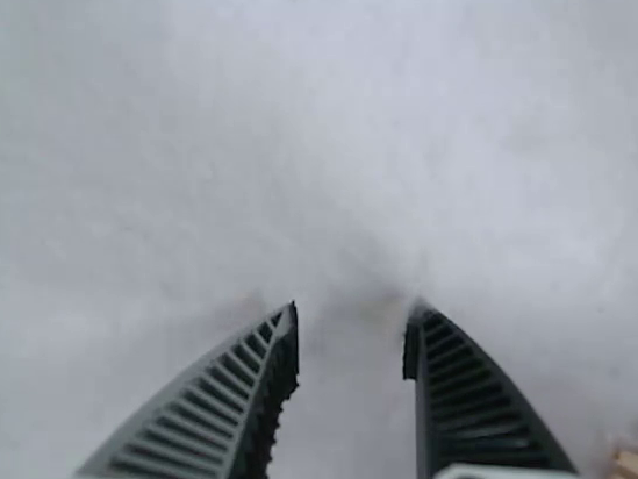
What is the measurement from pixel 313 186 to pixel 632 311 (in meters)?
0.07

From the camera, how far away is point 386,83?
0.10m

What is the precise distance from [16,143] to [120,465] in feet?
0.22

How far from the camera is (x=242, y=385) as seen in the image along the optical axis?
0.09m

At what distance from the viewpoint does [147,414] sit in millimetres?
85

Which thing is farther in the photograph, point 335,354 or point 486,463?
point 335,354

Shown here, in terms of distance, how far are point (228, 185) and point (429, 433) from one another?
0.06 m

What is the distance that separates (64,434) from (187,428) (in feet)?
0.18

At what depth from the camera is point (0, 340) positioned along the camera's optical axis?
0.375 feet

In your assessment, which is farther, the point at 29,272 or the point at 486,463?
the point at 29,272

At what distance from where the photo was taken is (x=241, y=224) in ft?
0.35

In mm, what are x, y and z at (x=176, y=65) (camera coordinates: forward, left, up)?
(100, 27, 33)

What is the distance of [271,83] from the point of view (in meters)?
0.10

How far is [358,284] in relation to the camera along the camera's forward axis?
11.2cm

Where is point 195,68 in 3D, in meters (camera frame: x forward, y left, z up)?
(0.100, 0.024, 0.033)

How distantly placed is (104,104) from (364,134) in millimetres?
51

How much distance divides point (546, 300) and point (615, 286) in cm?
1.4

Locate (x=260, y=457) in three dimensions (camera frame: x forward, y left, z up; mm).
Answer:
(88, 10, -36)

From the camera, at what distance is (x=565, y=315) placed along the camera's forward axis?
114 mm

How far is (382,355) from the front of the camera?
116mm

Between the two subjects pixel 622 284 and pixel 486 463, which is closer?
pixel 486 463
